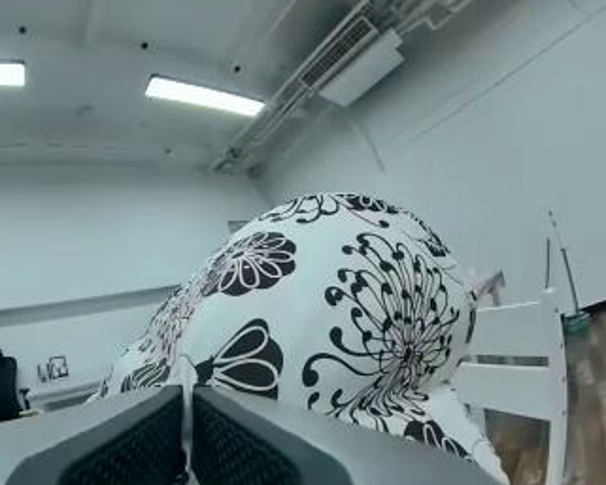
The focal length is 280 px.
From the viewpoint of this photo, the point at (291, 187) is 167.4 inches away.
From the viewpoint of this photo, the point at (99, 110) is 87.9 inches away.
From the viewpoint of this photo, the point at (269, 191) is 177.9 inches away.
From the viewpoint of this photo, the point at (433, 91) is 114.5 inches away.
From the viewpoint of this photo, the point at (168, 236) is 119.2 inches away.
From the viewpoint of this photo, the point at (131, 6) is 62.5 inches away.
